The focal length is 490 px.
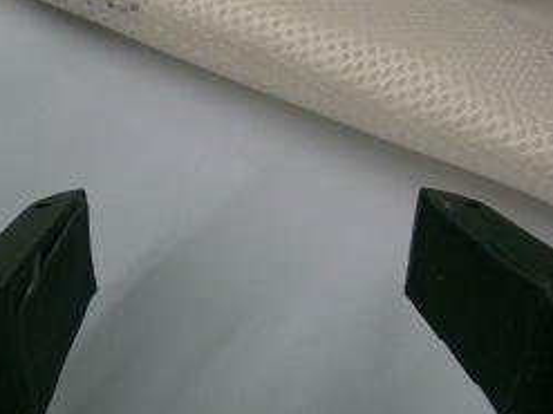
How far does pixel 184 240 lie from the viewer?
144mm

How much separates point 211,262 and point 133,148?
45 millimetres

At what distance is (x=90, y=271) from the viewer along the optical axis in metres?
0.090

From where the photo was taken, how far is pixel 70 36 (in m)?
0.165

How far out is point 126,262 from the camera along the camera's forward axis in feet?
0.446

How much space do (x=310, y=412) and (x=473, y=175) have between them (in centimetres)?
10.8

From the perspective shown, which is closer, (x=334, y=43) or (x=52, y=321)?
(x=52, y=321)

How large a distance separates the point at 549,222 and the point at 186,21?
0.148 m

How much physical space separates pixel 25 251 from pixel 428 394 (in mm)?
121

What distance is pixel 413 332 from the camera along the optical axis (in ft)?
0.508

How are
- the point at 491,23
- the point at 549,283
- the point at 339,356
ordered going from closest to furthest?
the point at 549,283, the point at 339,356, the point at 491,23

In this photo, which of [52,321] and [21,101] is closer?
[52,321]

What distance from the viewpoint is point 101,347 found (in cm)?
12.4

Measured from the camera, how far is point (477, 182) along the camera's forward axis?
19.0cm

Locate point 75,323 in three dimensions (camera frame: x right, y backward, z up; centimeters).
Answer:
(-3.5, -8.2, -2.1)

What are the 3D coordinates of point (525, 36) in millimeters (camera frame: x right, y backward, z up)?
(95, -201, 66)

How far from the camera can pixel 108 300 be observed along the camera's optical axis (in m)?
0.130

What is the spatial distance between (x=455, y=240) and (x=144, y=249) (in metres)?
0.086

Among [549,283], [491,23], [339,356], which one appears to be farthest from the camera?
[491,23]

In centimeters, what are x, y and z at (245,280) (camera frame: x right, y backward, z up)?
(-1.0, -14.5, -2.2)

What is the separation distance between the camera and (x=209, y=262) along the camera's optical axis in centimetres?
14.4

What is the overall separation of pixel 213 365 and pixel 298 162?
7.4cm

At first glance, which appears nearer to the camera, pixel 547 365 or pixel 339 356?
pixel 547 365
